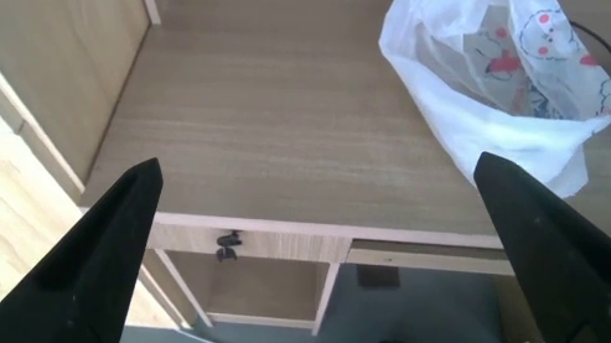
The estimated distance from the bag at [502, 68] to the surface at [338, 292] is 0.741 m.
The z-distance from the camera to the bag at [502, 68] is 0.612 m.
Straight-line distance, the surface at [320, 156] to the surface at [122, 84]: 0.289 m.
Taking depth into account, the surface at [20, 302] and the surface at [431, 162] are 0.487 m apart.
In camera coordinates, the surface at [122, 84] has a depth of 0.550 m.
